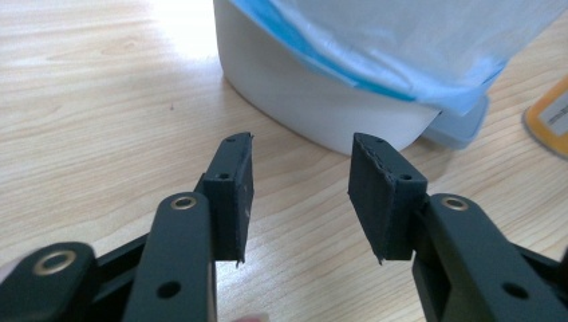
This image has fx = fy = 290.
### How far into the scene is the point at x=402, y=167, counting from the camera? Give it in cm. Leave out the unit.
8.8

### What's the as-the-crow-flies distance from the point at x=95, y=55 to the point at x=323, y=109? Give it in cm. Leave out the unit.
20.1

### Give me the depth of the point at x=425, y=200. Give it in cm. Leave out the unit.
8.0

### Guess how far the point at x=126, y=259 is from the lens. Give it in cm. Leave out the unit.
6.8

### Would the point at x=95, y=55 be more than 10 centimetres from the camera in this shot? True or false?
true

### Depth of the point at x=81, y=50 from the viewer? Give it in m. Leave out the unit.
0.244

